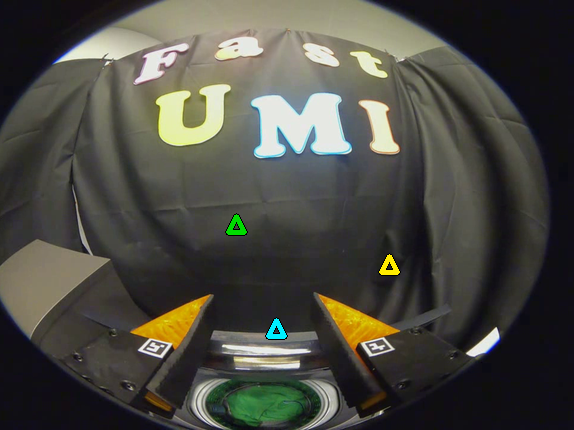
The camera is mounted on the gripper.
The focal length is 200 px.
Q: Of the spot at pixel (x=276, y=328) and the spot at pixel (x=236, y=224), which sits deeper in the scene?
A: the spot at pixel (x=276, y=328)
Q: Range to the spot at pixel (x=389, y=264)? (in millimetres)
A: 848 mm
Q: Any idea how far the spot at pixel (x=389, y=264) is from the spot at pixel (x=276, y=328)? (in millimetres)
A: 682 mm
